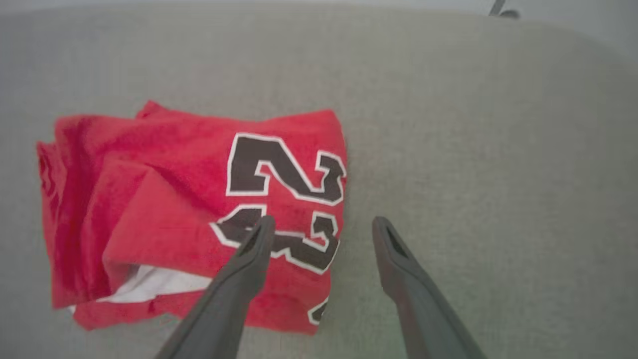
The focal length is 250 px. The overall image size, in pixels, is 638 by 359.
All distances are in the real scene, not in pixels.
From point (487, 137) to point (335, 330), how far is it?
0.630ft

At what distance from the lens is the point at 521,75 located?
23.0cm

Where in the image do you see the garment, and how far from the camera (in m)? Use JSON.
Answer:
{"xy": [174, 199], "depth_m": 0.145}

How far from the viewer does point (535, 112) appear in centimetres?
21.0

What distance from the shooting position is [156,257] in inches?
5.16

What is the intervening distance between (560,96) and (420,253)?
20.7 cm

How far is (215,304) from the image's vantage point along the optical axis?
0.208ft

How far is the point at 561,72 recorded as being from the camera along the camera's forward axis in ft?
0.758

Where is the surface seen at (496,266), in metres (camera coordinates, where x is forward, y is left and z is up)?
(0.164, -0.124, -0.060)

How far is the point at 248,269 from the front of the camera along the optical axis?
7.7 centimetres

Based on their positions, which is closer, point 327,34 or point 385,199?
point 385,199

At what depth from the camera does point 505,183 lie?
0.185 m

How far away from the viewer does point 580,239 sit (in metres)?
0.167

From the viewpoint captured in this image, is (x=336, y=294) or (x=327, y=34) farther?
(x=327, y=34)

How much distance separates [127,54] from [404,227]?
0.361 m

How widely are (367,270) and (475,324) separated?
2.97 inches

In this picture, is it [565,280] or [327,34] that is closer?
[565,280]

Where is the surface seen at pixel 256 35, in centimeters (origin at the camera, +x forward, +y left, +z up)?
(28.1, 6.9, 16.7)
